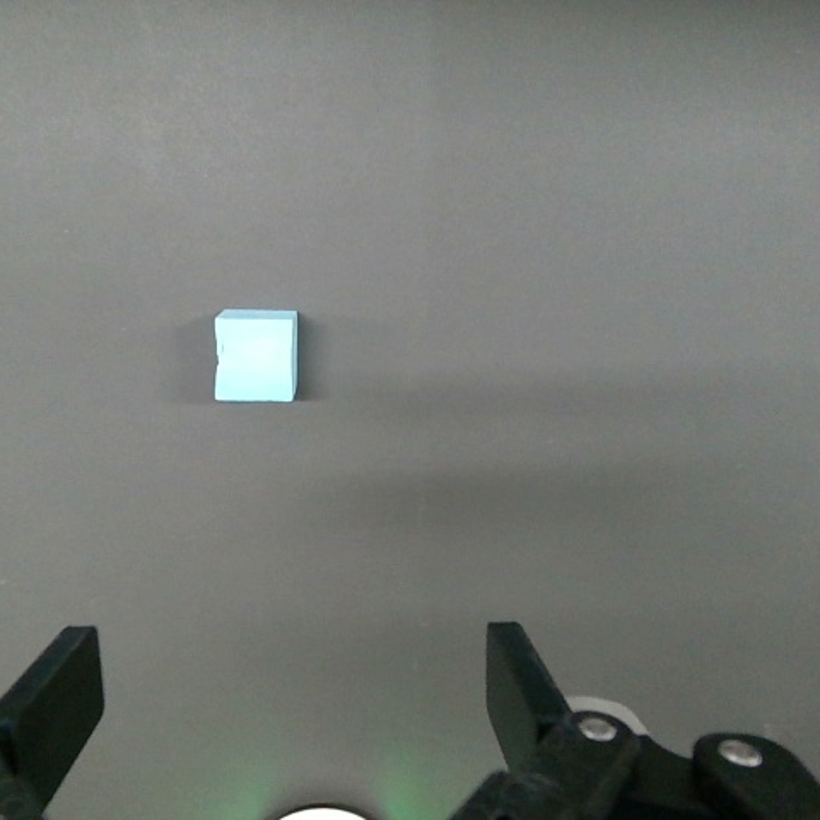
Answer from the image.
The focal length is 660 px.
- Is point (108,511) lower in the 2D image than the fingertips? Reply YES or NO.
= NO
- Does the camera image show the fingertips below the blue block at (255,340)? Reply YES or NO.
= YES
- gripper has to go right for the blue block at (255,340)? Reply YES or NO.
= NO
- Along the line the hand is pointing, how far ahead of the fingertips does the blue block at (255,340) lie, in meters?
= 0.328
